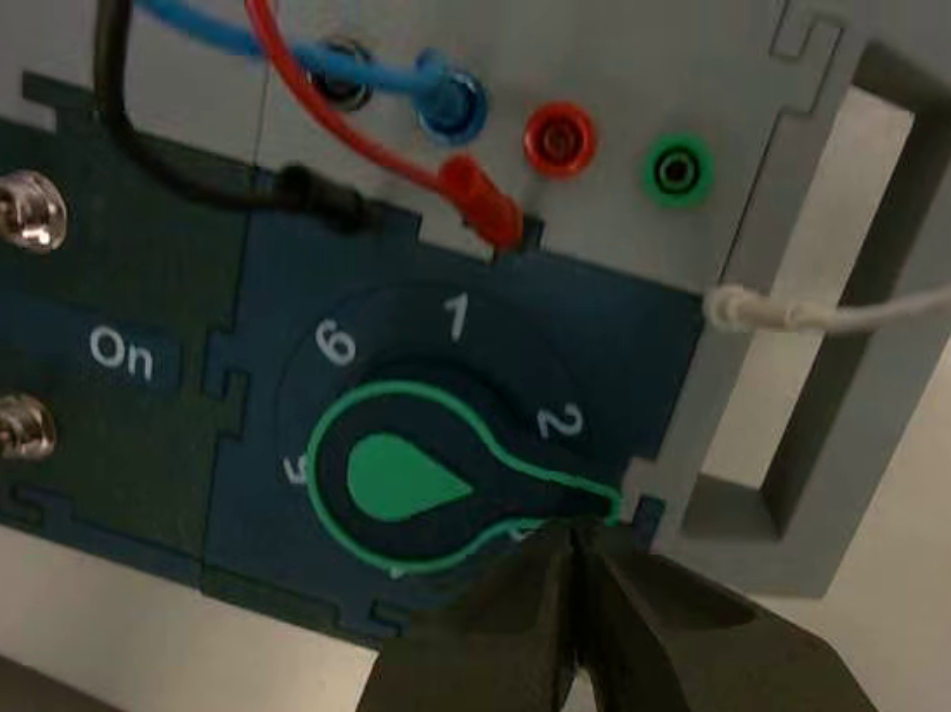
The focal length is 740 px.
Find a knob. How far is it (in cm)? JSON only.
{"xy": [407, 480], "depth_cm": 14.7}
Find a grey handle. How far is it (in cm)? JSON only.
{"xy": [828, 354], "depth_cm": 16.4}
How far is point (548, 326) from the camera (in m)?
0.155
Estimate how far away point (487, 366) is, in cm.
16.0
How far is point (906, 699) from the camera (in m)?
0.271
